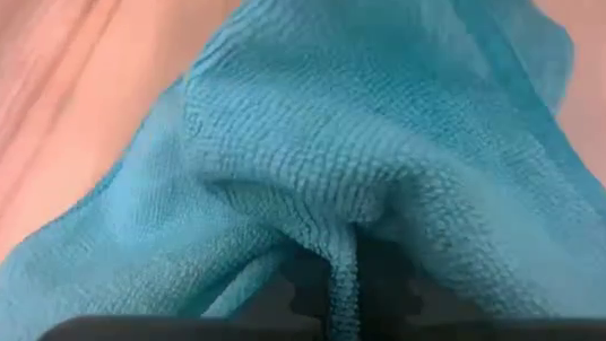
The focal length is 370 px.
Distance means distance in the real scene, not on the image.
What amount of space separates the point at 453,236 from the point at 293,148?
4.3 cm

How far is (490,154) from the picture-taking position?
103mm

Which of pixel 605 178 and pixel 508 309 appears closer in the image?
pixel 508 309

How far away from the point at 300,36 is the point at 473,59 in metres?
0.056

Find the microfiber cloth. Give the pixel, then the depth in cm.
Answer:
(305, 164), 8.6 cm

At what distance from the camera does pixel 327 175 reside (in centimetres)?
8.5

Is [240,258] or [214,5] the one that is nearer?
[240,258]

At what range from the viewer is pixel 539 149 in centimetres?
10.8

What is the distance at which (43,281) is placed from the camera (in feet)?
0.311

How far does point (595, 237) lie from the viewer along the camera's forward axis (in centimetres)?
10.2

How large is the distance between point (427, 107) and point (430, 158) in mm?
20

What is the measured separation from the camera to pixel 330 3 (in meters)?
0.094

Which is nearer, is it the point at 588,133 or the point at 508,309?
the point at 508,309

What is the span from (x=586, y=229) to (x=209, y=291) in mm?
104

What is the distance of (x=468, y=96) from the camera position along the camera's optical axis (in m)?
0.108

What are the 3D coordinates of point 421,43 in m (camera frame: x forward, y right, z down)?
(0.106, 0.034, -0.036)

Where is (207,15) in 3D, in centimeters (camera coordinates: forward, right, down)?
(12.7, -3.3, -5.4)

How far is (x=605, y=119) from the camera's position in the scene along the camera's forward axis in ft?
0.371
